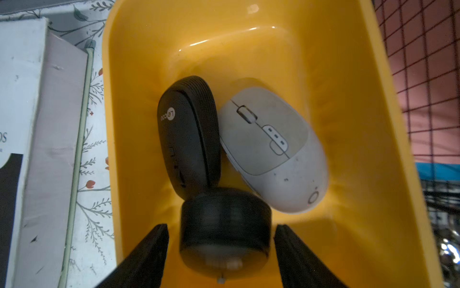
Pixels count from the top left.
Q: how far sideways is the storage box at (348, 125) from the tool tip
A: Right: 8.7 centimetres.
Q: Along the approach direction, how far is the grey mouse at (273, 149) past the fingertips?
A: 3.5 centimetres.
Q: if the hand moves 10 centimetres straight ahead, does it still fall short of the storage box at (348, 125)
Yes or no?
A: No.
Q: sideways move needed to align with the grey mouse at (273, 149)?
A: Right: 3.4 centimetres.
